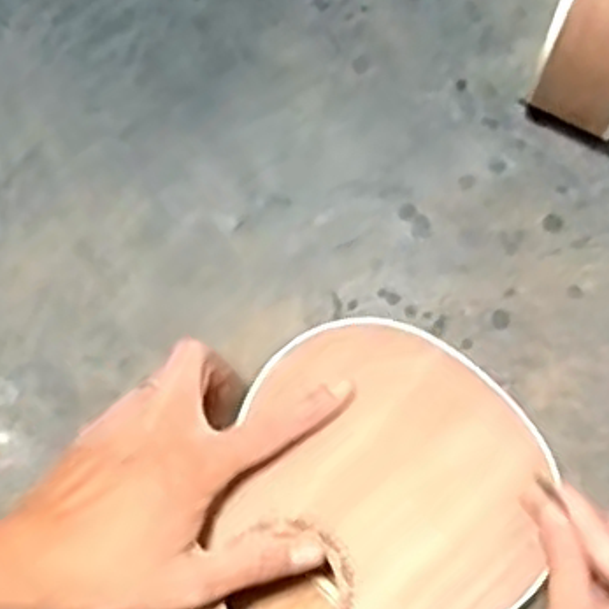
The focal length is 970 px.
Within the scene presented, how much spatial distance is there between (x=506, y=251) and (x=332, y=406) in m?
0.179

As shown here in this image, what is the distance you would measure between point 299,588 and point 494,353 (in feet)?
0.598

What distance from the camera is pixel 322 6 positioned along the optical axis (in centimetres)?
67.6

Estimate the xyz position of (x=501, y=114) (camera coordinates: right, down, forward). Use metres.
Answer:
(0.130, -0.124, 0.641)

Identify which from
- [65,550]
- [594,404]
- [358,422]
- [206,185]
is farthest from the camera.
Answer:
[206,185]

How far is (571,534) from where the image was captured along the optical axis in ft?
1.493

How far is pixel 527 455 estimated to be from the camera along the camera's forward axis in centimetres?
49.4

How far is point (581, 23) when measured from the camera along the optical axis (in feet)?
1.703

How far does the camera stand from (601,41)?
20.32 inches

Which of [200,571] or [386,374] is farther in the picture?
[386,374]

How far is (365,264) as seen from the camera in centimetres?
61.5

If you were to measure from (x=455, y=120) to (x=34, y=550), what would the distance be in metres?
0.377

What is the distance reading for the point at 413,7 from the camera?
26.40 inches

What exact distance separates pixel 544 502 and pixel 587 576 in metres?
0.041

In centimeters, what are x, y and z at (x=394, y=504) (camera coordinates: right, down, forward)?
(4.6, 10.2, 48.9)

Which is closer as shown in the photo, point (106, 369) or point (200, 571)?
point (200, 571)

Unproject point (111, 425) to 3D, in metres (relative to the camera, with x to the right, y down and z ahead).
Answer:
(-0.094, 0.060, 0.487)

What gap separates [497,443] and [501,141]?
0.227m

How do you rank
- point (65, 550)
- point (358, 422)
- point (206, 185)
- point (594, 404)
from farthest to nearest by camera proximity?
point (206, 185) → point (594, 404) → point (358, 422) → point (65, 550)

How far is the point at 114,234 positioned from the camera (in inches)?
24.70

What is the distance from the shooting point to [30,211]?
2.084 feet

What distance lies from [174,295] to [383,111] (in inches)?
7.13

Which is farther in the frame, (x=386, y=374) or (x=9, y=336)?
(x=9, y=336)
